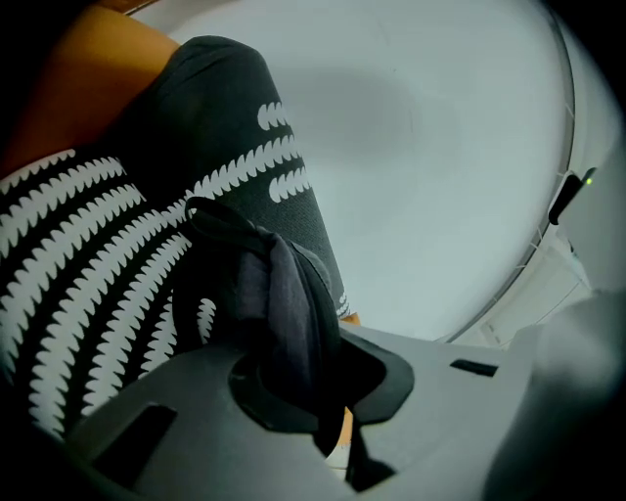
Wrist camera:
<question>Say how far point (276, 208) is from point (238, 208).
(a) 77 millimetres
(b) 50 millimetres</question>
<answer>(a)</answer>
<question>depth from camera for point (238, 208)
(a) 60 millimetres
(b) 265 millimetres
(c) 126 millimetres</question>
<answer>(b)</answer>
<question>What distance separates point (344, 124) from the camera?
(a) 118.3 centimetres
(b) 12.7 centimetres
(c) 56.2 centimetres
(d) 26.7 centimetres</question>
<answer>(d)</answer>
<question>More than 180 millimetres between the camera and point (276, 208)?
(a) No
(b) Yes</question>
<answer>(b)</answer>
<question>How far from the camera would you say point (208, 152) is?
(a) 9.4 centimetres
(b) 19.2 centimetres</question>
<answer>(b)</answer>
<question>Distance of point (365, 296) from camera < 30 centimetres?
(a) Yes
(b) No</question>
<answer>(b)</answer>
